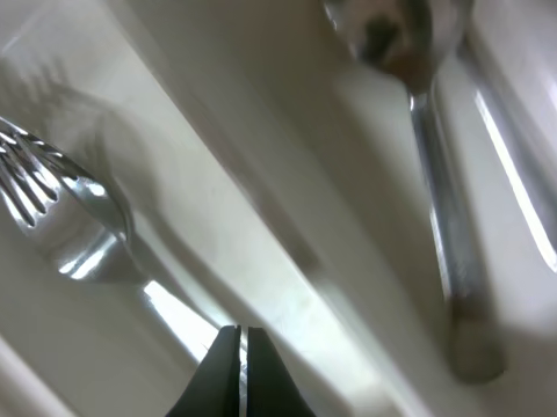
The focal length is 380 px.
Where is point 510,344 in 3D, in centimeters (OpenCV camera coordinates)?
(8.6, 5.1, 14.9)

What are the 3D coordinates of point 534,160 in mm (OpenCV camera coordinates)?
(81, -15, 127)

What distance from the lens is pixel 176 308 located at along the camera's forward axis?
156 millimetres

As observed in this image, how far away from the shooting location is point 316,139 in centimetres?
13.1

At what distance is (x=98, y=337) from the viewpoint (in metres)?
0.16

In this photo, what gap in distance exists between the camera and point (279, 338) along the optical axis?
0.15 meters

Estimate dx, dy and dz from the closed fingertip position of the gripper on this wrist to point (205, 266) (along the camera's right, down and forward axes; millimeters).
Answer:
(-20, -11, 57)

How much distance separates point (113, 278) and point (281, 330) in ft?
0.24

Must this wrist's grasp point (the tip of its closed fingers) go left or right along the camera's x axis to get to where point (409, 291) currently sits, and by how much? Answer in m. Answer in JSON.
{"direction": "right", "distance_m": 0.057}

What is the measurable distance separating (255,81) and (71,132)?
7.4cm

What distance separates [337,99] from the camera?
0.419ft

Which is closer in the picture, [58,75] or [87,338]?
[58,75]

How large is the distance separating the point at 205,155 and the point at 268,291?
0.06 meters

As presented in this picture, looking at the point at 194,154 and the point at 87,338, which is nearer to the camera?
the point at 194,154

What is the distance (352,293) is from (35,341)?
147 mm

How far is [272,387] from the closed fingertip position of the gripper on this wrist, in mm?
33

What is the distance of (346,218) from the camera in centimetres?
13.7

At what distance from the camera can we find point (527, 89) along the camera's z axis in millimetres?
119

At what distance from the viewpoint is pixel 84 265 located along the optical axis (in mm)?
138

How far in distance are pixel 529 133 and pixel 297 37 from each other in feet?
0.26

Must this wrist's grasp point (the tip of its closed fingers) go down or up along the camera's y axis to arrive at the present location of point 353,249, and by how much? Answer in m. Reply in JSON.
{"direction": "up", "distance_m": 0.020}

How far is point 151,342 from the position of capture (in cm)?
16.1

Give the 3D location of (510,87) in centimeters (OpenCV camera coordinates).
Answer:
(7.0, -3.7, 12.1)

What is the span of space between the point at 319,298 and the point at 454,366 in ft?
0.19

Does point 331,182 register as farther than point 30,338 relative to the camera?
No
